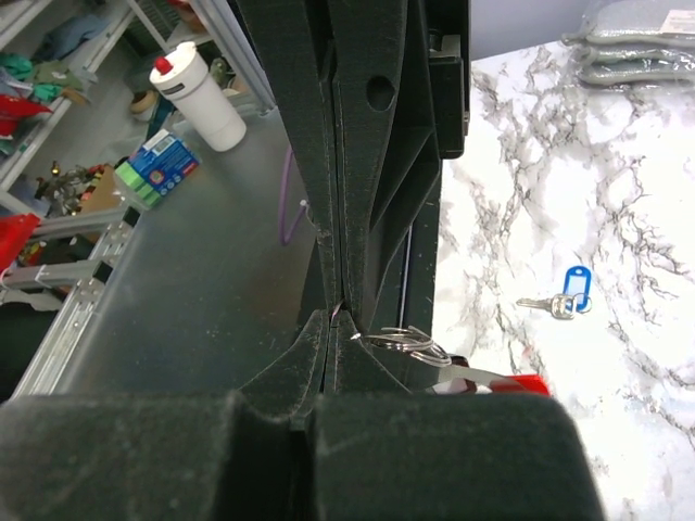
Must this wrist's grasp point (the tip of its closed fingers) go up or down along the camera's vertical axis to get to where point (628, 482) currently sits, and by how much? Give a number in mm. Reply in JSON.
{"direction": "down", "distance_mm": 146}

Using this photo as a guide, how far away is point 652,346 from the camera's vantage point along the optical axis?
14.12 inches

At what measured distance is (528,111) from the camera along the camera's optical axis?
1.825 ft

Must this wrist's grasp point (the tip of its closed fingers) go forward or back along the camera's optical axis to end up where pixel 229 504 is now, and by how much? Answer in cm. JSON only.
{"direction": "back", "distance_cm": 11.2}

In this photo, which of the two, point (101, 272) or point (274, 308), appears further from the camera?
point (101, 272)

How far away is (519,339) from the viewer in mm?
405

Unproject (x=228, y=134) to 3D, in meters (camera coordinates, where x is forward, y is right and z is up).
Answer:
(0.756, -0.217, 0.229)

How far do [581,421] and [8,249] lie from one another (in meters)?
0.962

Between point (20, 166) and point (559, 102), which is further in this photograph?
point (20, 166)

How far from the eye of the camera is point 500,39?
0.650 metres

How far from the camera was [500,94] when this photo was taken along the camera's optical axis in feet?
1.946

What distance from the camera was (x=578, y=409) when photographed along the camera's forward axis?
355 millimetres

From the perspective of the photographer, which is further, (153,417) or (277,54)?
(277,54)

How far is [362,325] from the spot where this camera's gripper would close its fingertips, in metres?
0.011

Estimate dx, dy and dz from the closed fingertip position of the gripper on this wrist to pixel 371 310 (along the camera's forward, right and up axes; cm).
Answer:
(0.8, 1.4, 0.2)

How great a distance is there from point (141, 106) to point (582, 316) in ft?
9.056

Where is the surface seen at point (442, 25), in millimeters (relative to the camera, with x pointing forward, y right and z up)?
(142, 31, 80)

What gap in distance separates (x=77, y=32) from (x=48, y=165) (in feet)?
2.573

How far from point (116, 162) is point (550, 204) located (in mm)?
2505

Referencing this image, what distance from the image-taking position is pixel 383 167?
0.154 m

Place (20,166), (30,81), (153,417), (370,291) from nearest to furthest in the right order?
1. (153,417)
2. (370,291)
3. (20,166)
4. (30,81)

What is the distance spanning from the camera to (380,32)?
0.111m

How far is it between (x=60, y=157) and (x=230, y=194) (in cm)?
196.7

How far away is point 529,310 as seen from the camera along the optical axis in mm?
415

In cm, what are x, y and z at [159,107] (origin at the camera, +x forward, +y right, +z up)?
(215.6, -97.5, 78.9)

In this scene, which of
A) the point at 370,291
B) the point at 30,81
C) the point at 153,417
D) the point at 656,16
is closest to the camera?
the point at 153,417

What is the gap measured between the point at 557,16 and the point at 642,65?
18.0 centimetres
